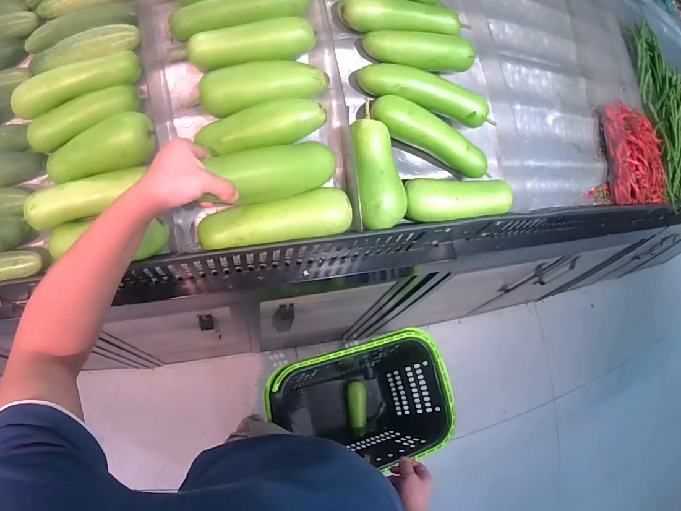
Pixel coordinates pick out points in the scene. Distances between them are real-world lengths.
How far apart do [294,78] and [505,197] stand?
40.6cm

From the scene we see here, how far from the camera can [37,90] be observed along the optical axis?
407 millimetres

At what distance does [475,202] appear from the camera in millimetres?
614

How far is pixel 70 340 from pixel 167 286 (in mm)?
316

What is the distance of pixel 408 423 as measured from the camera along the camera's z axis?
4.203 feet

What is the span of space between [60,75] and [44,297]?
0.38 metres

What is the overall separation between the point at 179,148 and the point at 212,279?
0.28 metres

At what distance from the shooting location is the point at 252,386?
1.32 m

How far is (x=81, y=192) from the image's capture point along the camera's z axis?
1.442 feet

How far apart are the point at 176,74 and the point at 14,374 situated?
1.691 feet

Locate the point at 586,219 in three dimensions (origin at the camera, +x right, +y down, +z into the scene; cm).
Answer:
(62.0, -9.6, 79.0)

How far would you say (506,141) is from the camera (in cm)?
71.3

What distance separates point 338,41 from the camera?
2.015ft

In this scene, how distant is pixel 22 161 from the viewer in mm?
440

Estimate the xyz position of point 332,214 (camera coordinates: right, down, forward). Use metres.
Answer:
(-0.010, -0.058, 0.544)

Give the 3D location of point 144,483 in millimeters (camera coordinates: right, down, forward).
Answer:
(-694, 872, 1101)

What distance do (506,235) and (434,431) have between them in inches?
27.48

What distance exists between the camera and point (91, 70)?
0.43 meters
